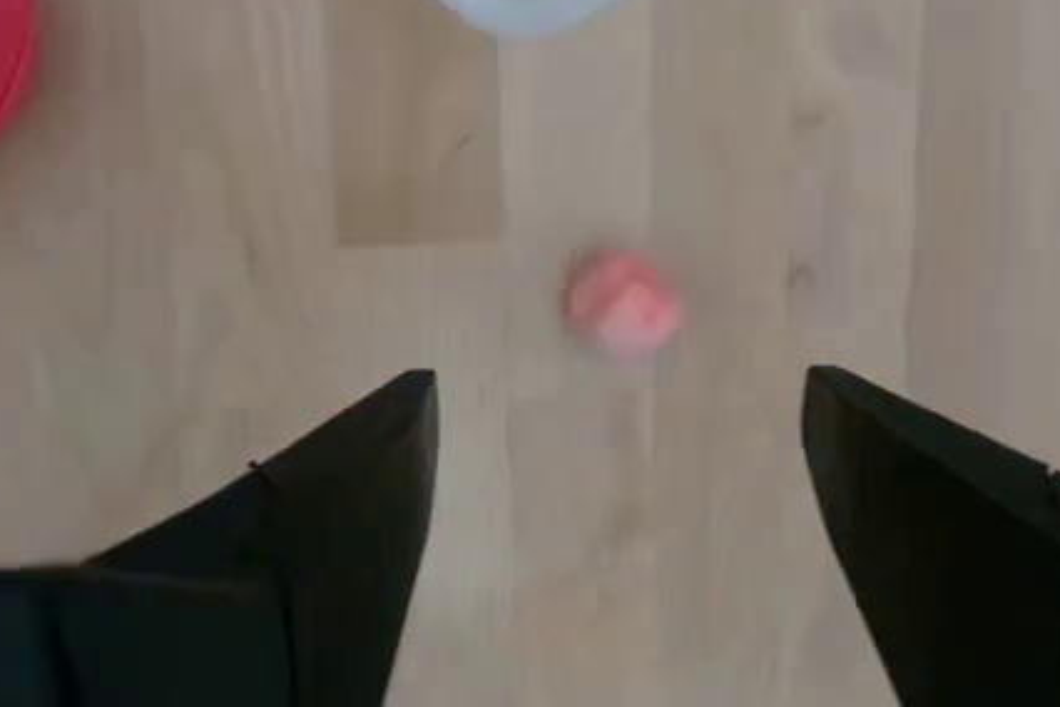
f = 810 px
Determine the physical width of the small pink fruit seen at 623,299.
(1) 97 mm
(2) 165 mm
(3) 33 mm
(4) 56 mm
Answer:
(3)
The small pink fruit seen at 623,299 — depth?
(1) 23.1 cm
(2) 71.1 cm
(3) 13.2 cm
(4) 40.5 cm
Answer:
(1)
